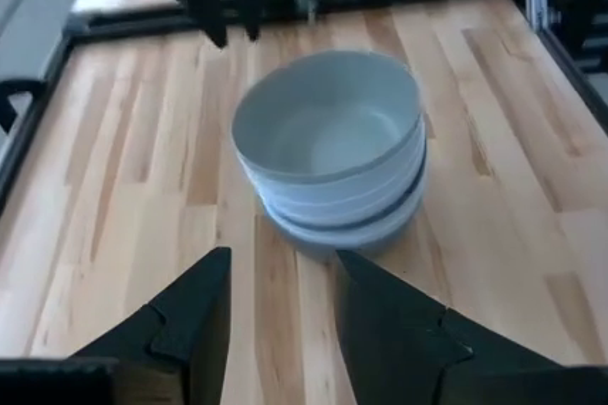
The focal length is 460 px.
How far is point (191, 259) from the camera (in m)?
0.491
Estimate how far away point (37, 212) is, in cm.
56.3
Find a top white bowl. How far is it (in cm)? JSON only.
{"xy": [327, 115], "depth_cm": 43.6}
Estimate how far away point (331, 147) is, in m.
0.420
